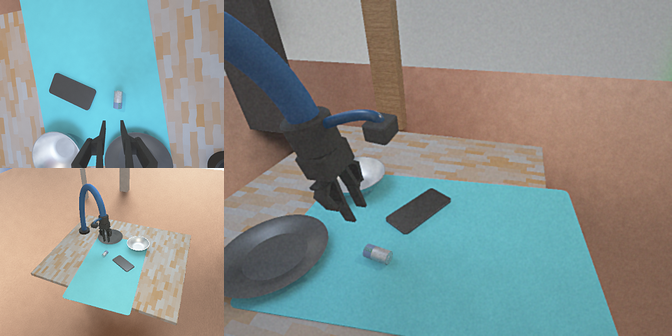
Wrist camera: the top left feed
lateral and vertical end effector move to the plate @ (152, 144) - 11.6 cm right, then 10.7 cm down
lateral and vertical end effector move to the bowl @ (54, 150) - 20.0 cm left, then 17.2 cm down
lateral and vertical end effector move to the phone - 12.7 cm left, then 3.6 cm up
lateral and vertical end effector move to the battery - 1.6 cm right, then 2.2 cm up
